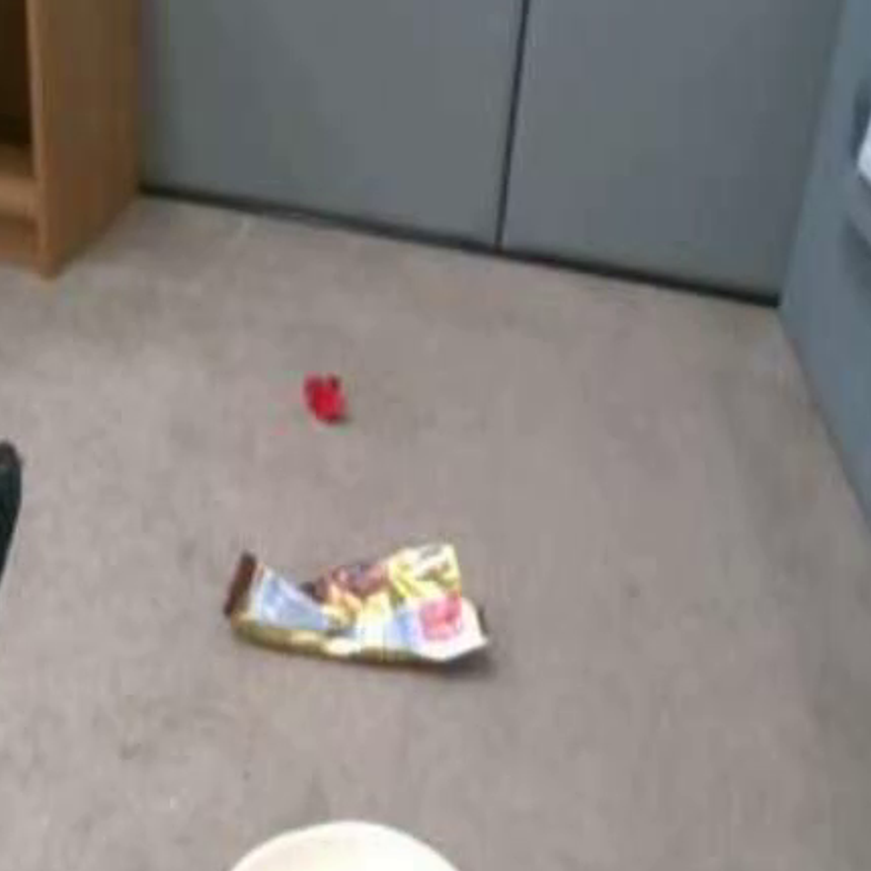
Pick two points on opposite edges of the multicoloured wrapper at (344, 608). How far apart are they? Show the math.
True size: about 18.8 cm
Endpoints: (225, 615), (472, 601)
Size in pixels = sqrt((472 - 225)^2 + (615 - 601)^2) = 247 px
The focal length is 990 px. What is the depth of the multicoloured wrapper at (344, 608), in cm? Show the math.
Depth = focal length * true size / size in pixels = 990 * 18.8 / 247 = 75.4 cm
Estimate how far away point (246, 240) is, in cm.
134.0
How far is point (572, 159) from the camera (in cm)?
140.7
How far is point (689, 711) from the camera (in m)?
0.715
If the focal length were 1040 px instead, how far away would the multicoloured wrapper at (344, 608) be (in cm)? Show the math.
Depth = focal length * true size / size in pixels = 1040 * 18.8 / 247 = 79.2 cm
